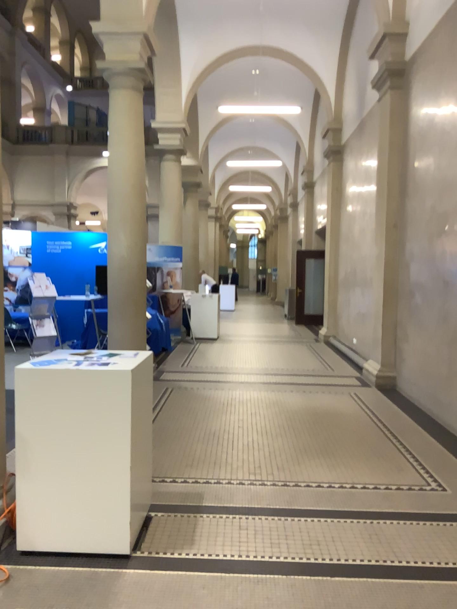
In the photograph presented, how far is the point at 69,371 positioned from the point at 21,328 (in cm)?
72

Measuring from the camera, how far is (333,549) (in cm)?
274

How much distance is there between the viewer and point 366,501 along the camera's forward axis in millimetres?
3312

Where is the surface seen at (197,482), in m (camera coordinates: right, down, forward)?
(-0.21, 1.31, 3.56)

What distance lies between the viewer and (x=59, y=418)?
2596 mm

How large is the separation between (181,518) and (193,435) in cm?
151

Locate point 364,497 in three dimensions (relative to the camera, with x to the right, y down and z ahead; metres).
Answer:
(0.92, 1.34, 3.38)

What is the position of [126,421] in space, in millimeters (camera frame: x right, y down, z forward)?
(-520, 632, 2588)

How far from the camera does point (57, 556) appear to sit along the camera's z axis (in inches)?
102

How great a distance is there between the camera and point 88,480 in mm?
2607

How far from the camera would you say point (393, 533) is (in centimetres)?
293

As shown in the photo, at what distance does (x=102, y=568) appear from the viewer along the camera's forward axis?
2498 millimetres

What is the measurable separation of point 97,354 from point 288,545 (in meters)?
1.49

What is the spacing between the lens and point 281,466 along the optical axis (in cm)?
388

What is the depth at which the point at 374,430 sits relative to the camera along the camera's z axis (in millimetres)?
4723

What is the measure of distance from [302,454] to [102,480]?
2.00 metres
